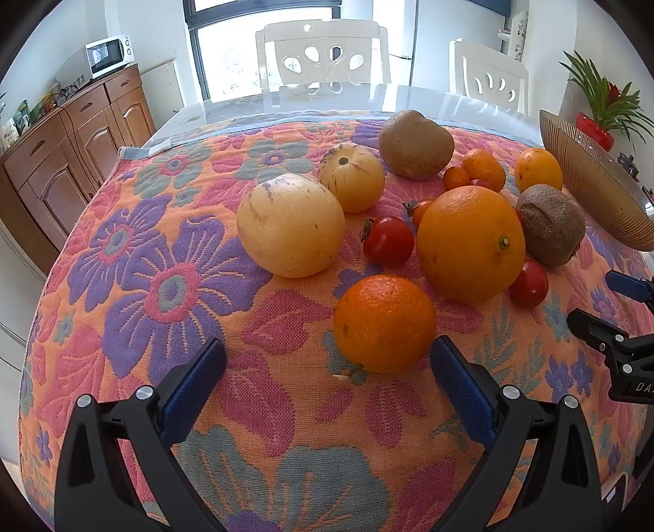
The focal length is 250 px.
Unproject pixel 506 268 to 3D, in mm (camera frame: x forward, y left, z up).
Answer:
(89, -77, 1)

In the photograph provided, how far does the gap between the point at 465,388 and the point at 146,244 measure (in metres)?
0.205

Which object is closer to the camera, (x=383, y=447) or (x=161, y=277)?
(x=383, y=447)

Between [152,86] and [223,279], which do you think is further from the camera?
[152,86]

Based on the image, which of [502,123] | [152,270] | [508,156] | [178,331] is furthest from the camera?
[502,123]

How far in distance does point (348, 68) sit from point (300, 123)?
49.1 centimetres

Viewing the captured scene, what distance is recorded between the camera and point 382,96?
1.198 feet

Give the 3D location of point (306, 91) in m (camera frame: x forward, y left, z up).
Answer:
(0.390, 0.039, 0.338)

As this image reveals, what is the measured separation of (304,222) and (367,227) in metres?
0.042

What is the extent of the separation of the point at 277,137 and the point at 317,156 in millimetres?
58

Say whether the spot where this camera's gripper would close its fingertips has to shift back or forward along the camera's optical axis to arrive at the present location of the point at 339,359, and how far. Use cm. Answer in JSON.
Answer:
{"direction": "back", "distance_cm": 2.3}

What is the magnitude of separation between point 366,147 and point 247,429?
23.5 cm

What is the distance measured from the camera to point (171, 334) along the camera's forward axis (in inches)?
4.41

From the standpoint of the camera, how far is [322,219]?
10.8 centimetres

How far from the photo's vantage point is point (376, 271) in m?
0.136

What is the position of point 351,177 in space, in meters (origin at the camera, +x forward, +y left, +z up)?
(0.137, -0.014, 0.053)

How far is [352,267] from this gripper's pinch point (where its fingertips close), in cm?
4.0

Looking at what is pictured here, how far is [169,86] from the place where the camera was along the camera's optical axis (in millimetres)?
1140

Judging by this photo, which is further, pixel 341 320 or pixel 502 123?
pixel 502 123

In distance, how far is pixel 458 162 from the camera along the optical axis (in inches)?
8.23

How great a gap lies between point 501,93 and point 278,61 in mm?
694

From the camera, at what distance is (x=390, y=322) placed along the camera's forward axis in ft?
0.273

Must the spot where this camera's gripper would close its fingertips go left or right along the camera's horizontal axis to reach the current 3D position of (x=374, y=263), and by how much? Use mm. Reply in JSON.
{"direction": "right", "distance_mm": 26}

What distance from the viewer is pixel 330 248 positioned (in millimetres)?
114

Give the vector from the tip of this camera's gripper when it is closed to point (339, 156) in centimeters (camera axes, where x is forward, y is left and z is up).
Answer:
(1.1, -0.7, 10.3)

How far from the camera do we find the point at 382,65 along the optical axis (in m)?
0.532

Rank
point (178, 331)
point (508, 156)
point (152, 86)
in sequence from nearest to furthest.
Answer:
point (178, 331), point (508, 156), point (152, 86)
